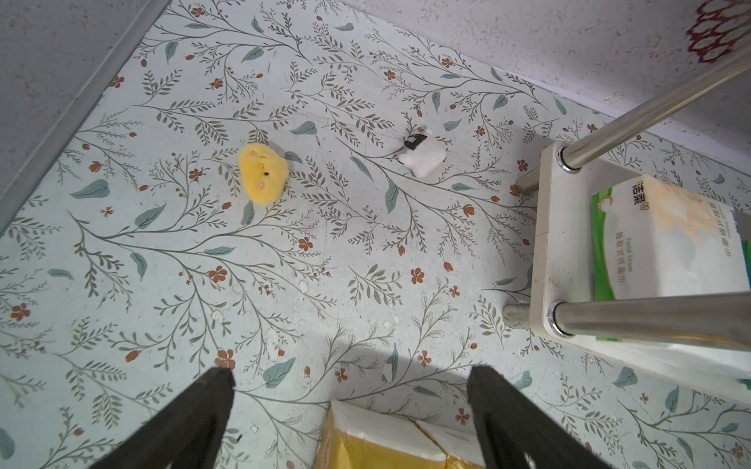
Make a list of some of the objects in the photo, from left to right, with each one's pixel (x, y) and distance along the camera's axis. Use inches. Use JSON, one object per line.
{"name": "yellow plush toy", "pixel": [264, 173], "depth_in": 10.4}
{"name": "yellow tissue pack", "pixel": [353, 437], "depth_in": 7.1}
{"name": "white plush toy", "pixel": [424, 154], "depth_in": 11.8}
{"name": "white shelf rack", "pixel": [563, 270], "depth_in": 9.6}

